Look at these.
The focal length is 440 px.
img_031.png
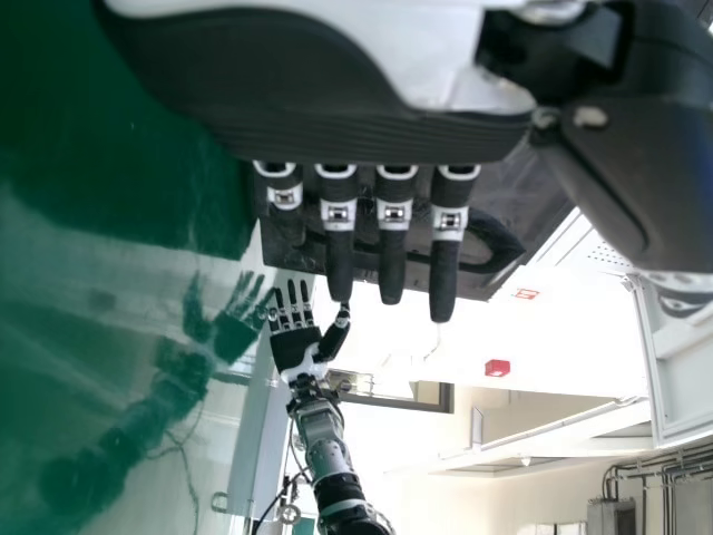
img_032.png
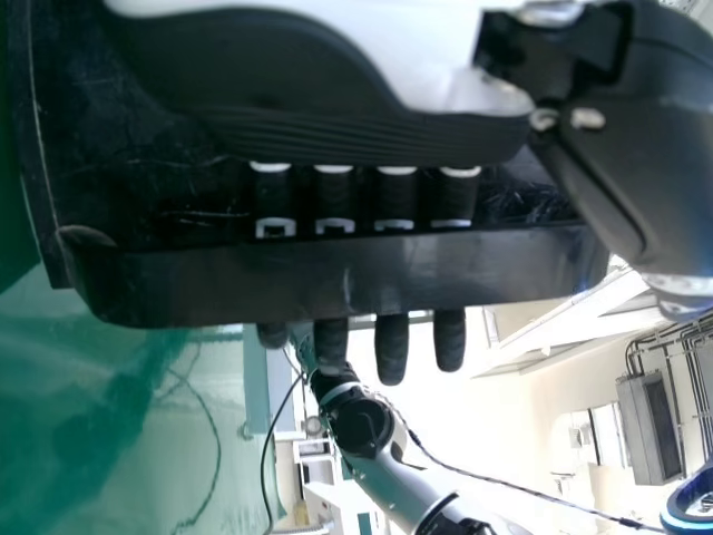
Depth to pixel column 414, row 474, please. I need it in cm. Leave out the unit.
38.2
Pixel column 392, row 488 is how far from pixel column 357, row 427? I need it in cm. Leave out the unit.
7.3
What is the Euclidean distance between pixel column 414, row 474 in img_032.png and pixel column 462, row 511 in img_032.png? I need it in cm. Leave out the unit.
6.4
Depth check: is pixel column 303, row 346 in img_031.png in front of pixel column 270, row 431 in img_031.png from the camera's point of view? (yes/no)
yes
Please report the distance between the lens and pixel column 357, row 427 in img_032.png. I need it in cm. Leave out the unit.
42.0
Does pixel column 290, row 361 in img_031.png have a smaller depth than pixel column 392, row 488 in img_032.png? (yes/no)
no
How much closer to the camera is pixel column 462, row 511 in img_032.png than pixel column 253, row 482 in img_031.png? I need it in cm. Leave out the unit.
36.0
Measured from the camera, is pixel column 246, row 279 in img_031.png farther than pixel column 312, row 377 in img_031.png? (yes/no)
no
